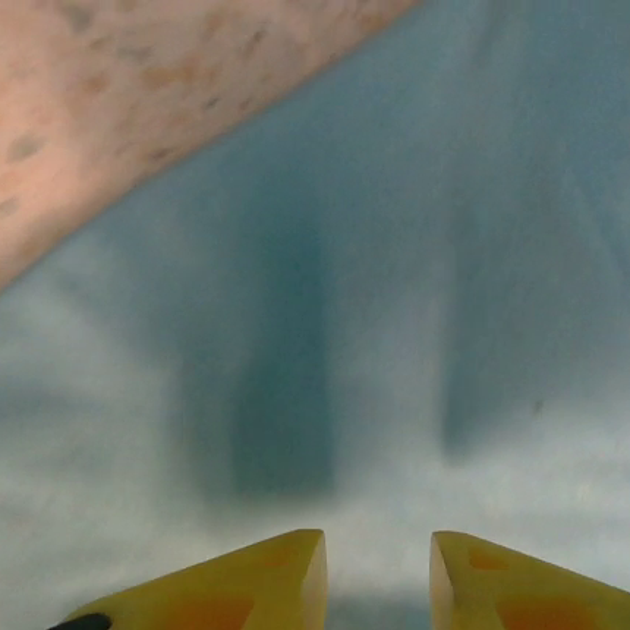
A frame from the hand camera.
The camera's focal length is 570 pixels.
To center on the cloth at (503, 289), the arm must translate right.
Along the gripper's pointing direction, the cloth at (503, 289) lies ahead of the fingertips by 2.7 cm.
